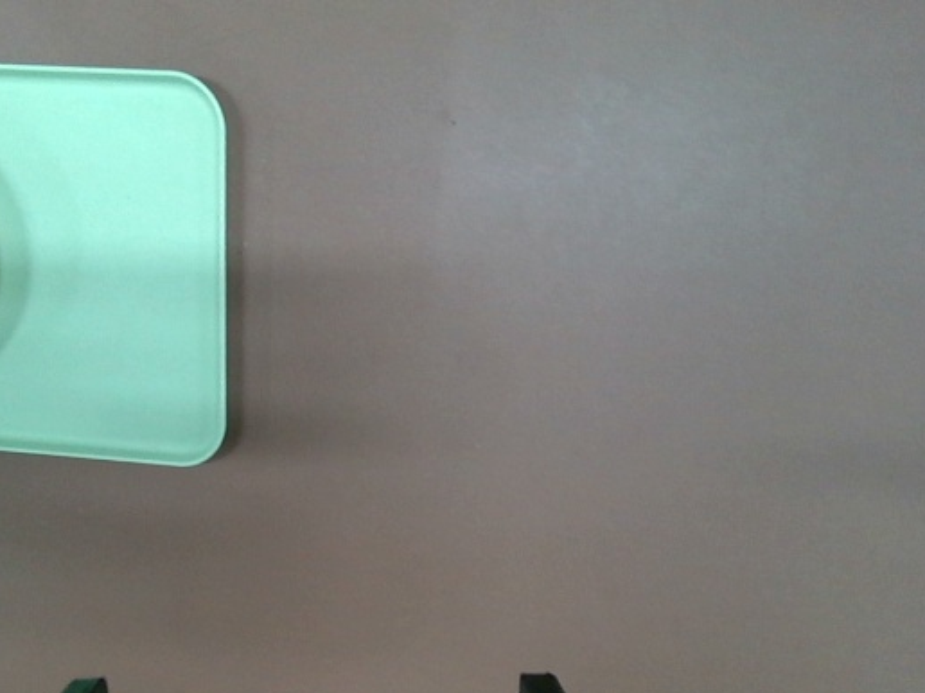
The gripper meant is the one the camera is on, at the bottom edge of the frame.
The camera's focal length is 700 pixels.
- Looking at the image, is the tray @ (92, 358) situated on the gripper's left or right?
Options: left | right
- left
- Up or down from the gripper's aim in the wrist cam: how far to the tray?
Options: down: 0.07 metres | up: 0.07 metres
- up: 0.07 metres
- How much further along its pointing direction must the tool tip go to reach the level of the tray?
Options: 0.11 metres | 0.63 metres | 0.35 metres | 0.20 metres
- 0.35 metres
